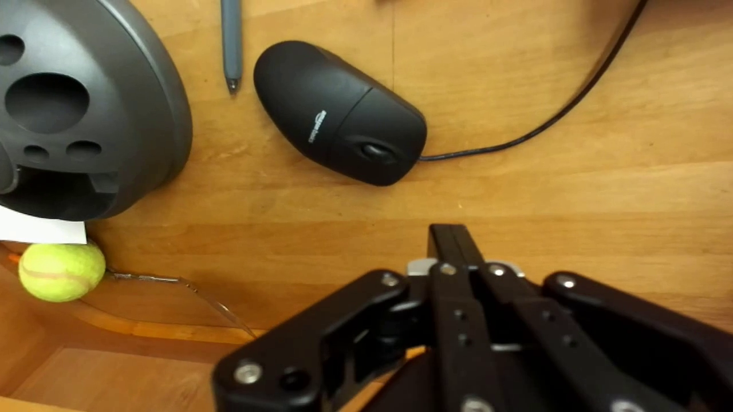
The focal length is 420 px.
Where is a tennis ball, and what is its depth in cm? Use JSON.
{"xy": [62, 272], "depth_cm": 36.7}
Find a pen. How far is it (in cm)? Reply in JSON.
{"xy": [231, 43], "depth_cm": 23.8}
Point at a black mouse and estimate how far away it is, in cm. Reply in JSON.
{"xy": [341, 111], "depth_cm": 22.2}
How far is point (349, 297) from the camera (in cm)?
11.1
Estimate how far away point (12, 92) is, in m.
0.212
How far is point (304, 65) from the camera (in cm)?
22.2
